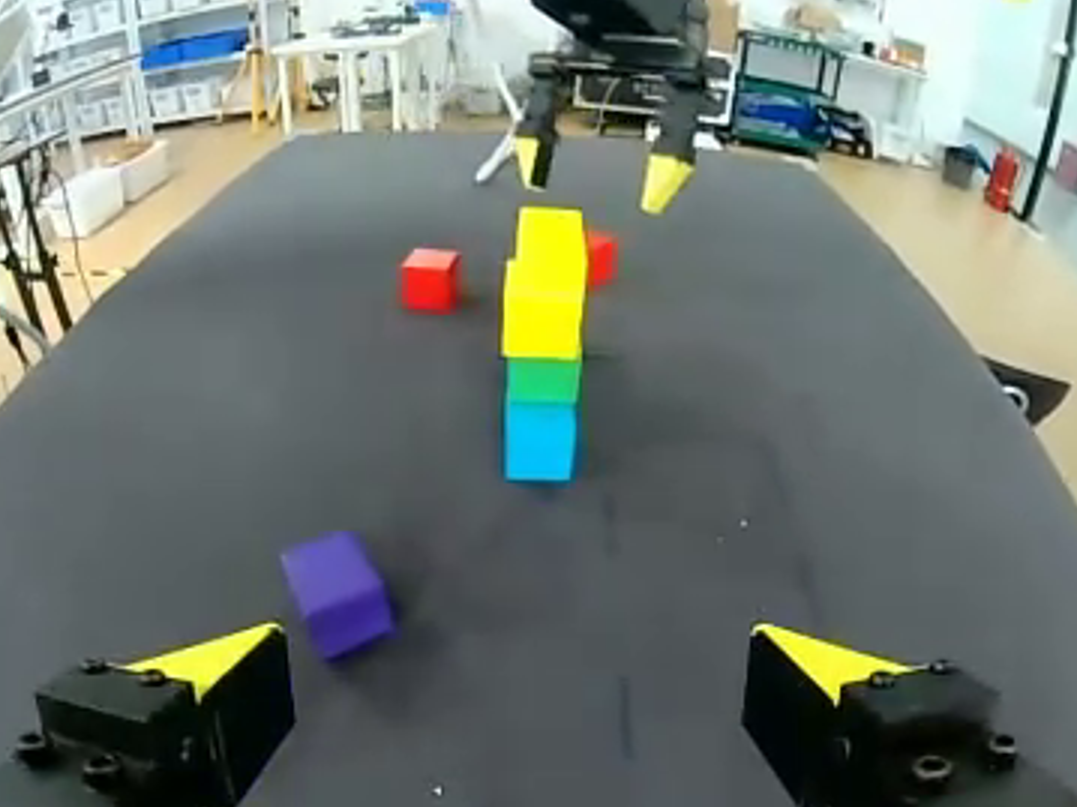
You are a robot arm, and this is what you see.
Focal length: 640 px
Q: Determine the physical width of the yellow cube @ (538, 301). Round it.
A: Looks like 3 cm.
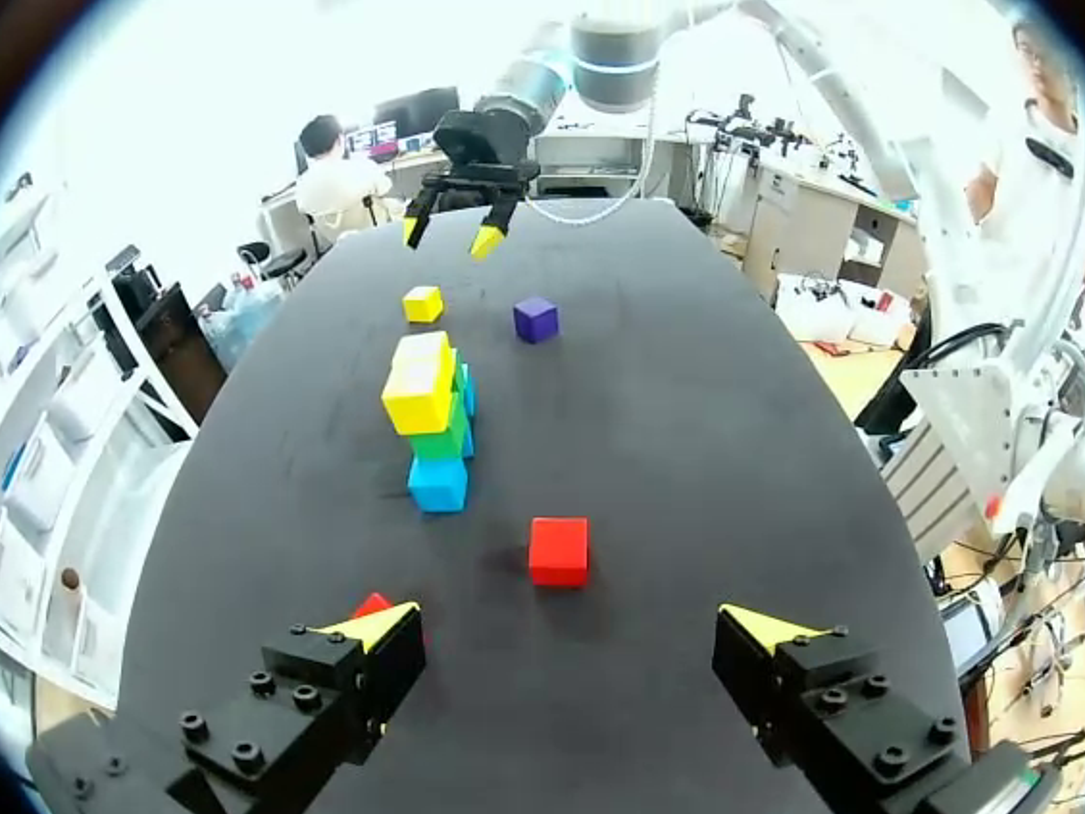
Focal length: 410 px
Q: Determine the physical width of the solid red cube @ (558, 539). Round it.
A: Looks like 3 cm.
